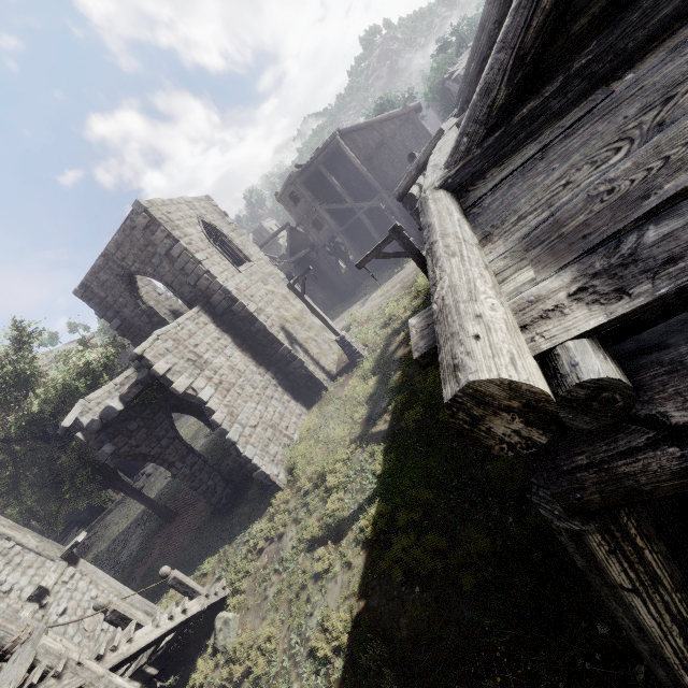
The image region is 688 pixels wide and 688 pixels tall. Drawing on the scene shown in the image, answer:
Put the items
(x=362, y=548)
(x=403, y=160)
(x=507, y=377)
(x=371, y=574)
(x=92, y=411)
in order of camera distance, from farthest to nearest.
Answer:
1. (x=403, y=160)
2. (x=92, y=411)
3. (x=362, y=548)
4. (x=371, y=574)
5. (x=507, y=377)

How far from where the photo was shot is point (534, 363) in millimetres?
1380

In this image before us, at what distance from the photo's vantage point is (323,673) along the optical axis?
21.1 feet

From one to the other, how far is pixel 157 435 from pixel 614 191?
15295mm

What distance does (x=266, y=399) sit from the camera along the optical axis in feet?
48.2

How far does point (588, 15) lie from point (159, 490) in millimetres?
26710

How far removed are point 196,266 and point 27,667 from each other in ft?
42.0

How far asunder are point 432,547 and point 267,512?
740 cm

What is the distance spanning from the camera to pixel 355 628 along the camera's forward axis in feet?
22.0

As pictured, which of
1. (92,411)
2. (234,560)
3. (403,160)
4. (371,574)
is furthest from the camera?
(403,160)

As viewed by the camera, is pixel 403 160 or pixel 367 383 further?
pixel 403 160

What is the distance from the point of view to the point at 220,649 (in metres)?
8.80

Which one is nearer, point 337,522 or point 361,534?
point 361,534

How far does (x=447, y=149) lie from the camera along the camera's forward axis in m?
3.92

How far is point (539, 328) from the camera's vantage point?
148cm

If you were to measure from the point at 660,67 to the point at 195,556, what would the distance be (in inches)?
635

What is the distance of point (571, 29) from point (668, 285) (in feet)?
7.66

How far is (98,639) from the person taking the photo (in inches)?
340

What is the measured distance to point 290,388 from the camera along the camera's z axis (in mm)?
16547

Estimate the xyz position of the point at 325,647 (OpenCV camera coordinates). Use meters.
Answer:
(-0.37, 5.96, 6.75)

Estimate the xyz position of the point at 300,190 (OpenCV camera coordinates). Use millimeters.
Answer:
(-3581, -12601, 28297)

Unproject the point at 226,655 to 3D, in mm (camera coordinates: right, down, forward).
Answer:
(-2965, 7838, 8664)

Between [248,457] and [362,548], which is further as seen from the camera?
[248,457]
